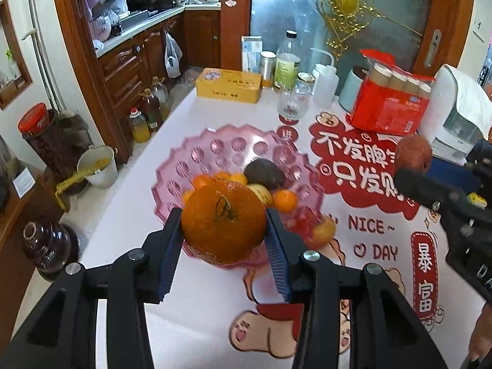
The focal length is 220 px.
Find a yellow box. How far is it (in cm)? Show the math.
Pixel: (222, 84)
Edge pixels: (195, 81), (260, 89)
Span in the image = sqrt((260 - 195)**2 + (89 - 81)**2) = 65 px
Physical span ~ 18.4 cm
Distance = focal length * physical span / span in the image = 220 * 18.4 / 65 = 62.3 cm
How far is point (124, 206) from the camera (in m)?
0.39
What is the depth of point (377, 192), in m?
0.40
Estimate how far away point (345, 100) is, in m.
0.58
